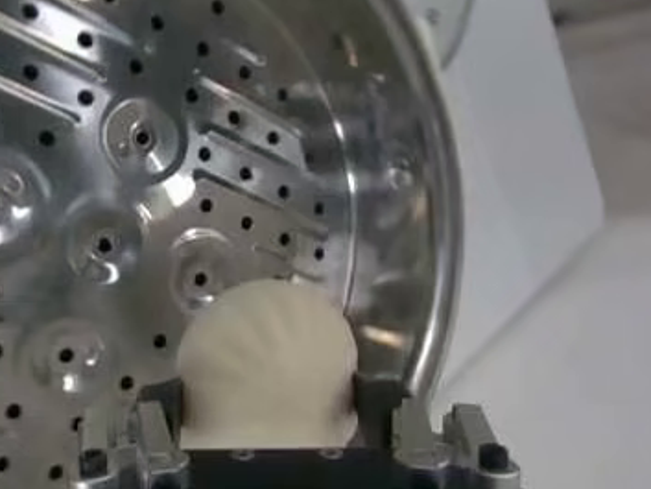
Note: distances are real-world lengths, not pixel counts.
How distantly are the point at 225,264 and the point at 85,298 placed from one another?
72mm

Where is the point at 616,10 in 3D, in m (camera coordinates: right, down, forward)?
(0.572, -0.465, 1.294)

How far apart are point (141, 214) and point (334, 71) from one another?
0.391ft

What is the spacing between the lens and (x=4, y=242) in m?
0.237

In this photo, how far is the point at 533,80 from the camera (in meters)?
0.674

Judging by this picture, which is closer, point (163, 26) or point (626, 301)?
point (163, 26)

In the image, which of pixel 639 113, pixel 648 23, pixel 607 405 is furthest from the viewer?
pixel 648 23

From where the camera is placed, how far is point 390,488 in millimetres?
152

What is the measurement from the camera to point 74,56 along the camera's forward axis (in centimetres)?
25.0

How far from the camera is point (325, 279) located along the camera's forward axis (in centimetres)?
33.8

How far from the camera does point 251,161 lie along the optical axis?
310 mm

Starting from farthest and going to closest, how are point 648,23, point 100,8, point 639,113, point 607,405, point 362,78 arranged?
point 648,23 > point 639,113 > point 607,405 > point 362,78 > point 100,8

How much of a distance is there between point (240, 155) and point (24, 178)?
4.19 inches

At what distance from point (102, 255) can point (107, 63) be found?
8.5cm

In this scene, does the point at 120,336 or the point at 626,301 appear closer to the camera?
the point at 120,336

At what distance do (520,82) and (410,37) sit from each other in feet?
1.420

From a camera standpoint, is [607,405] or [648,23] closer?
[607,405]

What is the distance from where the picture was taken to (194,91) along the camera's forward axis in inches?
11.28

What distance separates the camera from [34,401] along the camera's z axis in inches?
9.80

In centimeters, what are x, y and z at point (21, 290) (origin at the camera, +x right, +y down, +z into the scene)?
(-12.9, 2.0, 24.2)

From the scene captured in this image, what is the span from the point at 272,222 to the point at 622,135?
804mm

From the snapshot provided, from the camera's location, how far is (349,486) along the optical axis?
0.150 metres

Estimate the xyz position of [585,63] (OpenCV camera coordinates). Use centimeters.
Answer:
(50.5, -35.5, 127.3)
